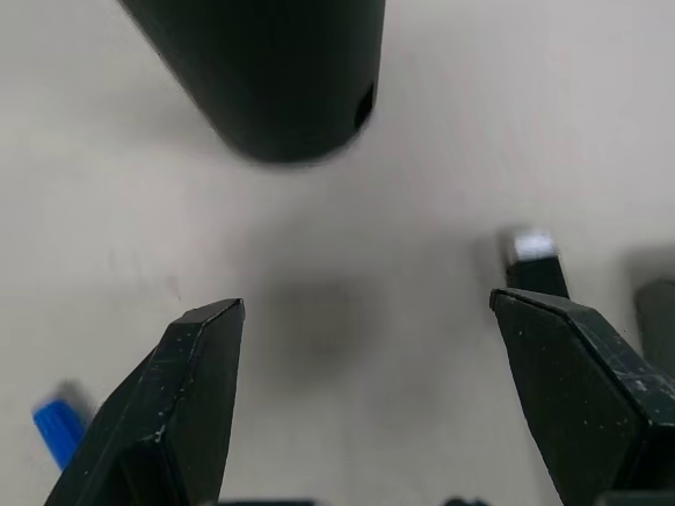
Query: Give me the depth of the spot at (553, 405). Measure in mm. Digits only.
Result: 79
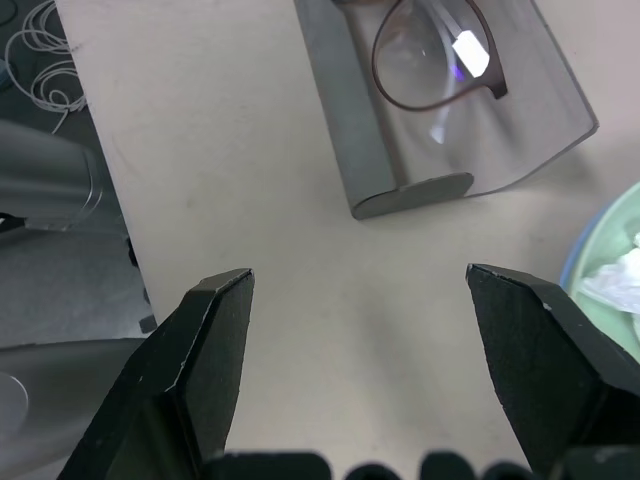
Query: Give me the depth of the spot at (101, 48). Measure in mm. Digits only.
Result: 212
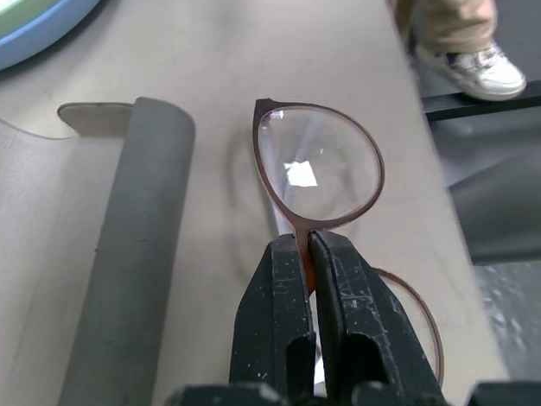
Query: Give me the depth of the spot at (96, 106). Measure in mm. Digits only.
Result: 152
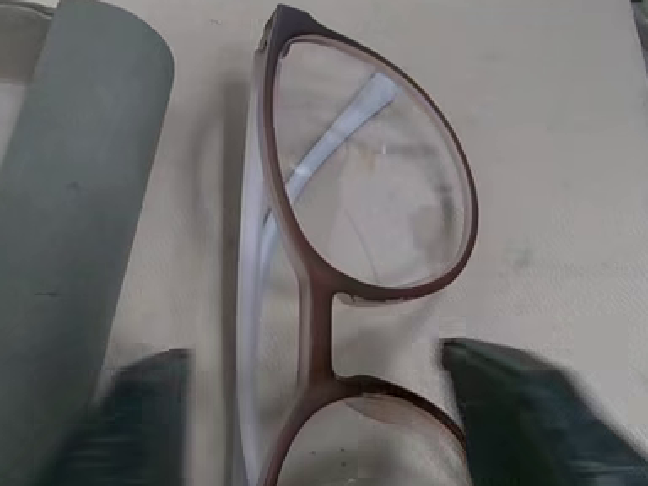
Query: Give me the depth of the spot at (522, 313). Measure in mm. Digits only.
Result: 129
